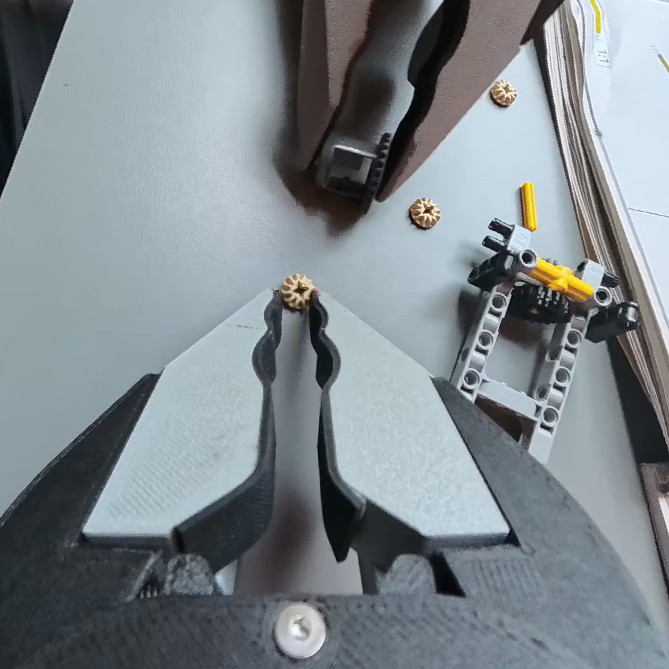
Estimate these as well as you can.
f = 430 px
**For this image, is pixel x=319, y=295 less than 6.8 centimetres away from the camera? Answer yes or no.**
no

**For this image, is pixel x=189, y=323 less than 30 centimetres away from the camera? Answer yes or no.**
yes

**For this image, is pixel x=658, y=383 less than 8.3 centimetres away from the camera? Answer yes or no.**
no

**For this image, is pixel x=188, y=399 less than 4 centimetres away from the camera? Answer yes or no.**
no

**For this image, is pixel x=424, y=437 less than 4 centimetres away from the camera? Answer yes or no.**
no

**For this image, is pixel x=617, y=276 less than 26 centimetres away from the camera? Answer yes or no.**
yes

